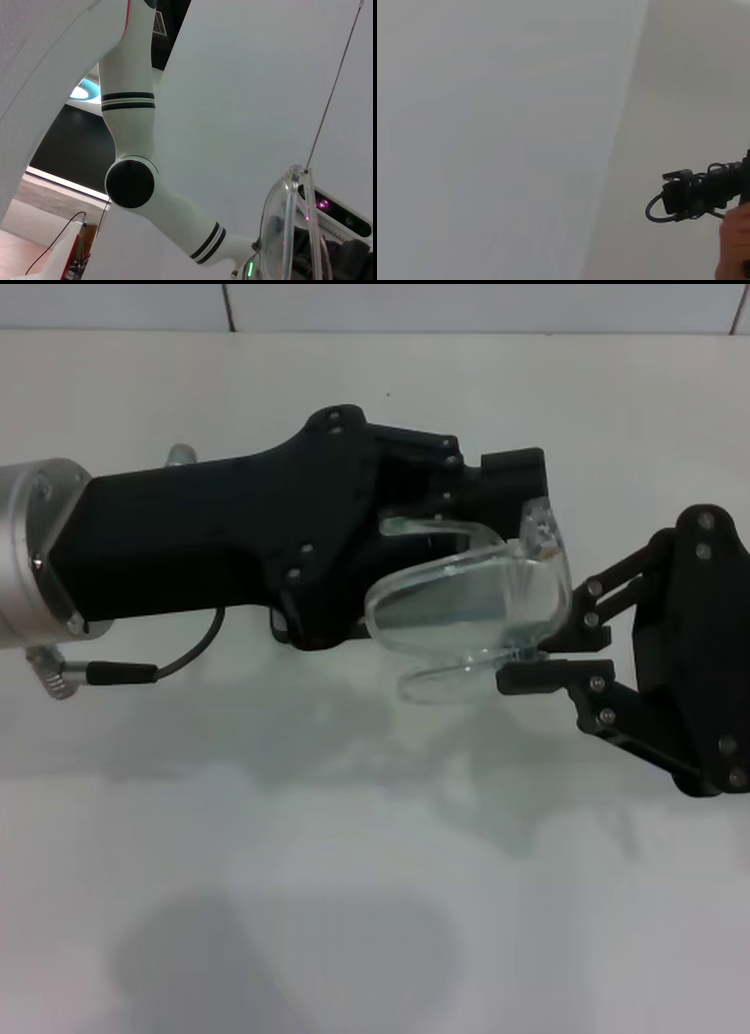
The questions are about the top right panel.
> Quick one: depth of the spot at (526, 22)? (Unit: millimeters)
around 873 mm
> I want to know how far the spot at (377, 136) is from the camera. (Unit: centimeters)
around 82.7 cm
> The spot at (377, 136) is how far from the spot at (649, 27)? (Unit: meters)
around 1.131 m
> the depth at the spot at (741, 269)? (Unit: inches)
around 37.4 in
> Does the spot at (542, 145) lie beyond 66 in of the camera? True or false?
false
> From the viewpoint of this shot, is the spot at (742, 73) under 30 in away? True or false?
false
